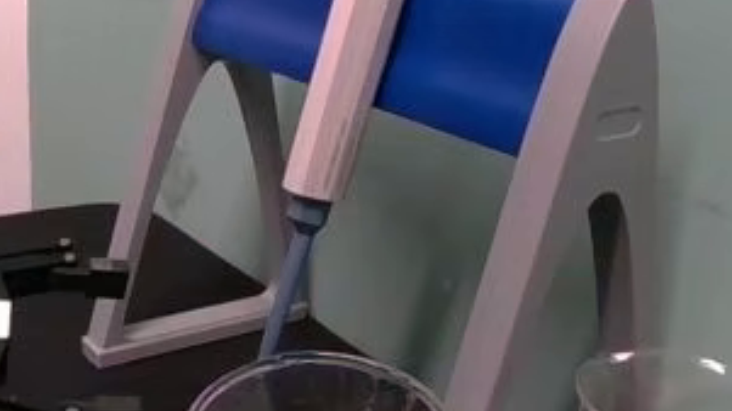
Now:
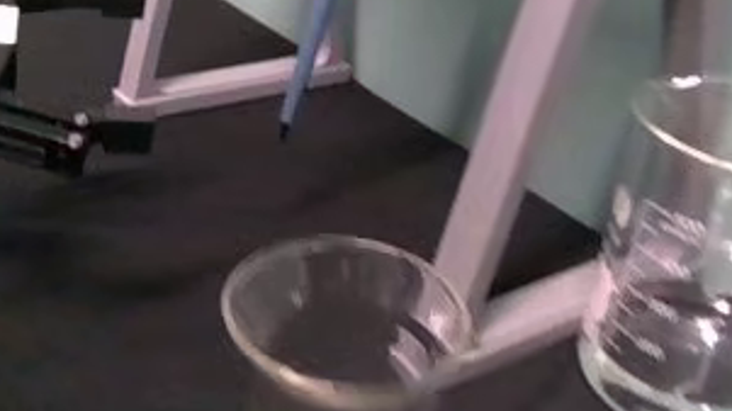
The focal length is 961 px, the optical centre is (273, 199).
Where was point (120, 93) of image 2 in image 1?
[89, 341]
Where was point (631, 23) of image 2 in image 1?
[568, 287]
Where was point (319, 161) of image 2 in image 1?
hidden
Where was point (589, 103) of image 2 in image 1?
[534, 356]
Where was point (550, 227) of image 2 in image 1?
out of view
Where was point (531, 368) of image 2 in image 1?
out of view
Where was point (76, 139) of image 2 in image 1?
out of view
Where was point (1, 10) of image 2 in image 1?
out of view
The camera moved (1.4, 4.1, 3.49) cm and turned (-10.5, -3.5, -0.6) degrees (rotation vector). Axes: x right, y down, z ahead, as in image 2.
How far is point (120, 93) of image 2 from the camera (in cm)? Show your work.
Same point in image 1: (89, 341)
Lens distortion: small
With the camera's turn undone = (89, 341) rotated by (10.5, 3.5, 0.6) degrees = (150, 162)
Parallax in y = 162 - 93 = 69 px
Pixels from centre = 162 - 199 = -37 px
Depth = (focal length * move down - pixels from centre * move ahead) / parallax = (961 * 4.1 - (-37) * 3.49) / 69 = (3940.1 - (-129.13)) / 69 = 4069.23 / 69 = 59.0 cm
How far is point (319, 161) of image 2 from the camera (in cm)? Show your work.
Same point in image 1: hidden, so can't triangulate
Estimated depth ~ 55.1 cm
